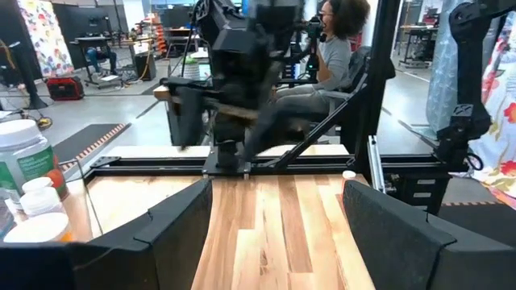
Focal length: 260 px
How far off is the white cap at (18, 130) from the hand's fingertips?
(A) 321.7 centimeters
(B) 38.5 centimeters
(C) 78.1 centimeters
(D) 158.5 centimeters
(B)

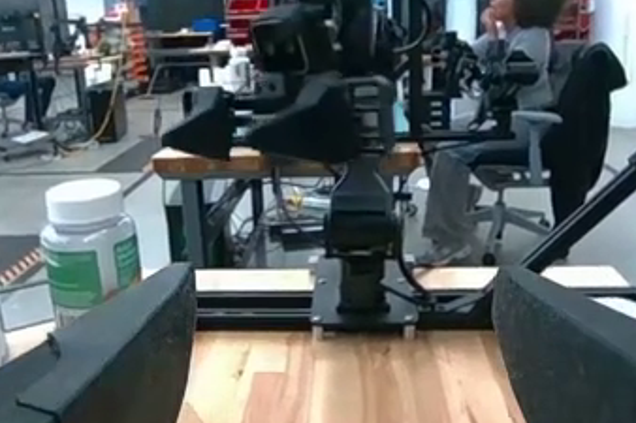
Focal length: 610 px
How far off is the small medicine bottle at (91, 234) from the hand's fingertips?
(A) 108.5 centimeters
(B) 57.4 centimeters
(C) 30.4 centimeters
(C)

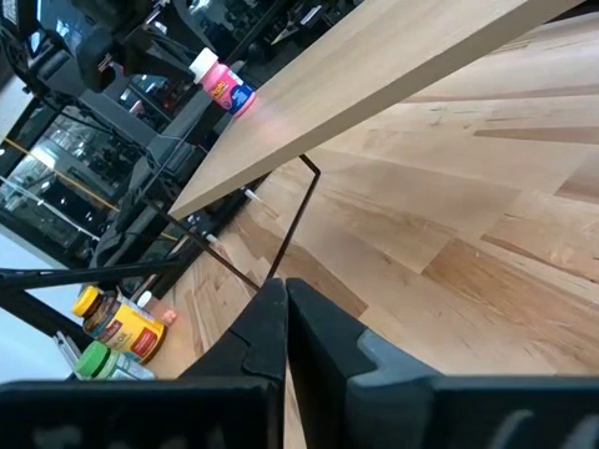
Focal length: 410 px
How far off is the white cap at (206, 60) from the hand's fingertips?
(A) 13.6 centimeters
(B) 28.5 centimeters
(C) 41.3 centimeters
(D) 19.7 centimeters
(C)

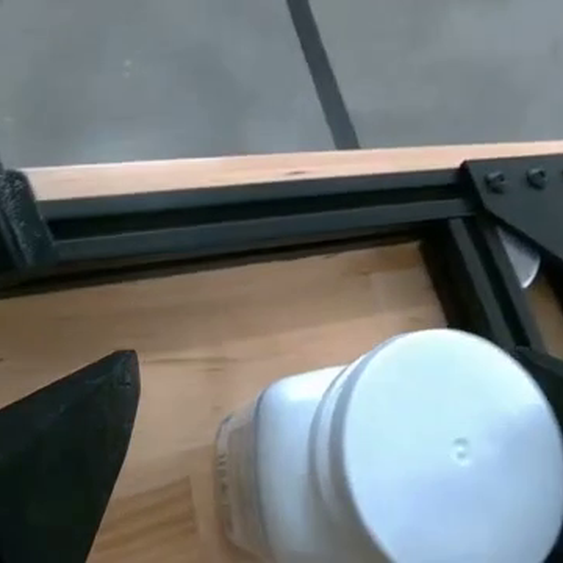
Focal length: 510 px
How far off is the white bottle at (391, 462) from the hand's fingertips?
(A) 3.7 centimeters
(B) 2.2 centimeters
(A)

